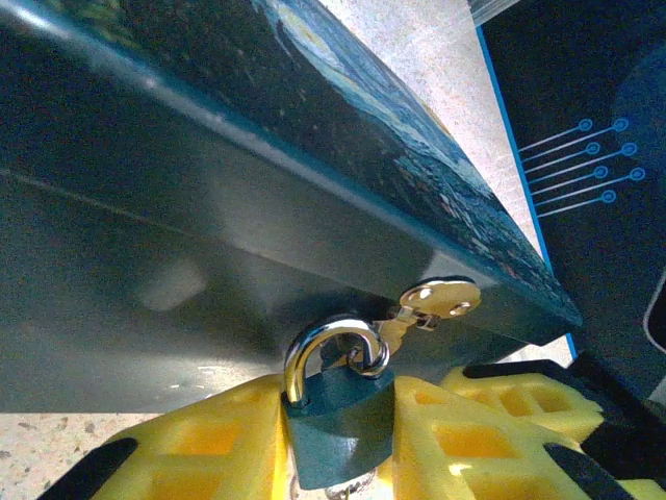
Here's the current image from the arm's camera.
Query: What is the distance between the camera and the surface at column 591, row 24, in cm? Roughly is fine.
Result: Maybe 58 centimeters.
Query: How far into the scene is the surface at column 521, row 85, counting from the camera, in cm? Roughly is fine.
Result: 65 centimeters, roughly.
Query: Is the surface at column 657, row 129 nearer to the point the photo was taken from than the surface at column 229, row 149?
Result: no
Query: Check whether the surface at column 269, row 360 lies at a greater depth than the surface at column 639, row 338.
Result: no
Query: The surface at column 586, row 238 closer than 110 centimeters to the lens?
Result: yes
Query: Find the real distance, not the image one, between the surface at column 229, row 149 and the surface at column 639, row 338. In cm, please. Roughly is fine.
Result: Just about 68 centimeters.
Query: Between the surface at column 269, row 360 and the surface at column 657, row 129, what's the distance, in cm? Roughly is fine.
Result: Approximately 65 centimeters.
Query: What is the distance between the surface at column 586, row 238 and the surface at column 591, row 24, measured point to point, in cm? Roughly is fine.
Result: Estimated: 31 centimeters.
